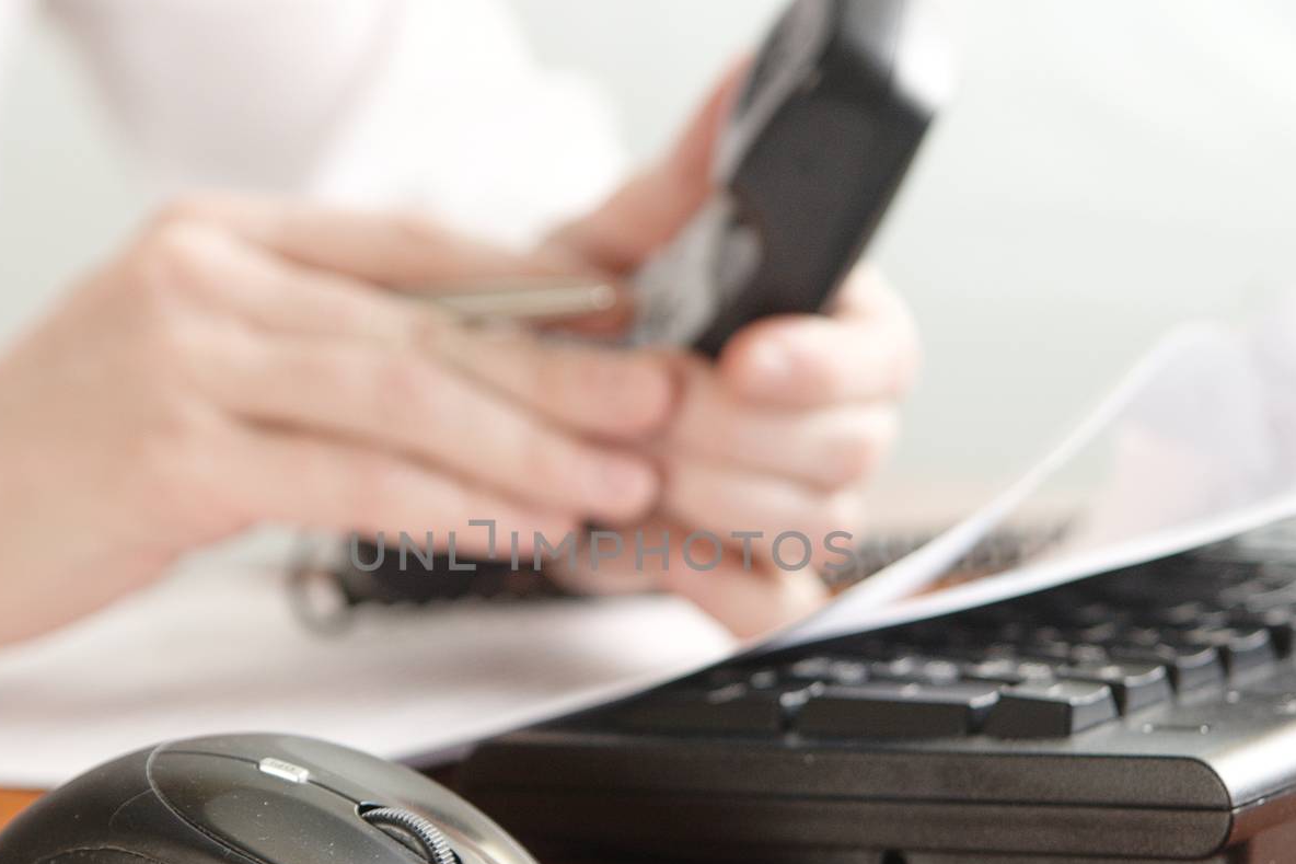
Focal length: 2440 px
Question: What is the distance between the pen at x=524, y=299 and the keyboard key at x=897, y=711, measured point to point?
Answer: 204 mm

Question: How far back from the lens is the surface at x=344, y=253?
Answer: 614 mm

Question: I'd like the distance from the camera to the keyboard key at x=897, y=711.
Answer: 418 mm

